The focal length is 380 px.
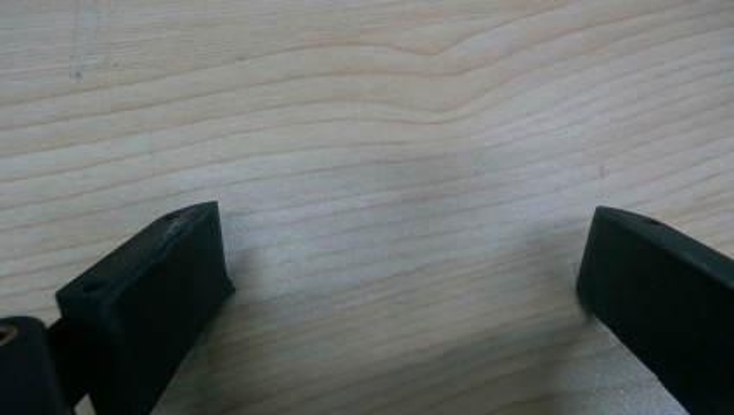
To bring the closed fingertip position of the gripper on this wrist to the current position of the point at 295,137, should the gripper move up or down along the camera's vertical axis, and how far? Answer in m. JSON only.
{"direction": "up", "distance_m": 0.029}

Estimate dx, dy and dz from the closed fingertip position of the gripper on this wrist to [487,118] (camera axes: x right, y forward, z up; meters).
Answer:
(0.029, 0.006, 0.036)

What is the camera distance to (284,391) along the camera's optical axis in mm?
87

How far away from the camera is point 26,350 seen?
51mm

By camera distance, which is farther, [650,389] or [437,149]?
[437,149]

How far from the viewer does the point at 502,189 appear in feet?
0.359

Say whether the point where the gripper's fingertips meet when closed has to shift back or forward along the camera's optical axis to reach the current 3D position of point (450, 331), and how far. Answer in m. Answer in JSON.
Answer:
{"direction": "back", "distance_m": 0.021}

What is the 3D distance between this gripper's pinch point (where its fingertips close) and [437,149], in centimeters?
2.8

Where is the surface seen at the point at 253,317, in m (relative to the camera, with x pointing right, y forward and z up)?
(-0.028, 0.094, -0.027)

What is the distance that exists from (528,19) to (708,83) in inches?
2.49

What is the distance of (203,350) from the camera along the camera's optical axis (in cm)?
9.1

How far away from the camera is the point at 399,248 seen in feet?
0.334

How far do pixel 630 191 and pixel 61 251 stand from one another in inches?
6.35

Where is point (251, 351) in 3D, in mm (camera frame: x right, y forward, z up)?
(-28, 91, -35)

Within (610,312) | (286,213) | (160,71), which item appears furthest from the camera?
(160,71)

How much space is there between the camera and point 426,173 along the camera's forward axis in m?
0.111

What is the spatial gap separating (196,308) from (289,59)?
91mm

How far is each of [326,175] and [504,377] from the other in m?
0.070

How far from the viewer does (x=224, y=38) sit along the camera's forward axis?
0.134 meters

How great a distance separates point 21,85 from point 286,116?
0.091 metres

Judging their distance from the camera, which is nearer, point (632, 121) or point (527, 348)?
point (527, 348)

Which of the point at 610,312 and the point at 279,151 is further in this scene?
the point at 279,151

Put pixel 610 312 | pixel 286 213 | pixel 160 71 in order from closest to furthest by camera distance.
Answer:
pixel 610 312 < pixel 286 213 < pixel 160 71

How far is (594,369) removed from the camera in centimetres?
8.9

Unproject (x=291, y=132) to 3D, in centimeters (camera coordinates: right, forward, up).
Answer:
(-2.4, 11.7, 2.4)

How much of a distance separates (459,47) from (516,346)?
3.94 inches

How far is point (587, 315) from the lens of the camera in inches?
3.71
